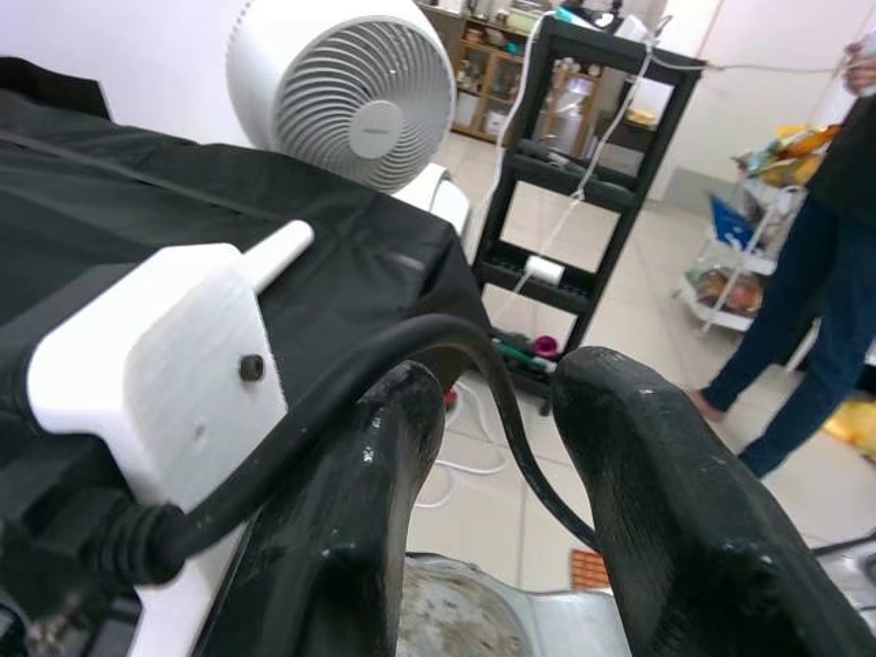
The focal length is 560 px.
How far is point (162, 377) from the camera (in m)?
0.069
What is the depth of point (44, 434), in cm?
6.6
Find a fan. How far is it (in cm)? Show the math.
Location: (349, 89)
Edges: (230, 97), (456, 97)
Size in the image = 456 − 230 = 226 px
True size ≈ 28.3 cm
Depth = focal length × true size / size in the image = 560 × 28.3 / 226 = 70.1 cm
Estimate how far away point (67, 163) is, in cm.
54.2
